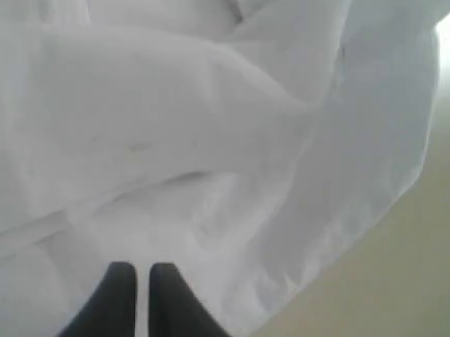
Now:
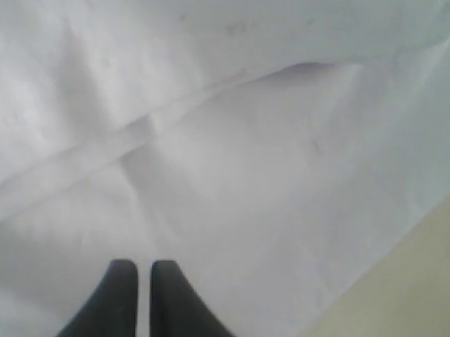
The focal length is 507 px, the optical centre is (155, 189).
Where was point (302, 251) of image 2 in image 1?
hidden
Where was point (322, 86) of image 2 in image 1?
[206, 188]
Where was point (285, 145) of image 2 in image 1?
[178, 232]
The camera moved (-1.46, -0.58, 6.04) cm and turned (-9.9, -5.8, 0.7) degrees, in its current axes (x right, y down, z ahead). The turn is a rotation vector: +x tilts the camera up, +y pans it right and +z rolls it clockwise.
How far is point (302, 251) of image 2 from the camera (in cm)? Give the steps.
Match in image 1: hidden, so can't triangulate
Depth by eye ≈ 23.6 cm
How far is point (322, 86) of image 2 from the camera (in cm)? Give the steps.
Match in image 1: (206, 188)
Lens distortion: small
Without the rotation = (206, 188) rotated by (9.9, 5.8, -0.7) degrees = (259, 98)
Shift in x = 259 − 322 = -63 px
Pixels from centre = 259 − 155 = 104 px
Depth = (focal length × move right − pixels from centre × move ahead) / shift = (507 × (-1.46) − 104 × 6.04) / (-63) = (-740.22 − 628.16) / (-63) = -1368.38 / (-63) = 21.7 cm
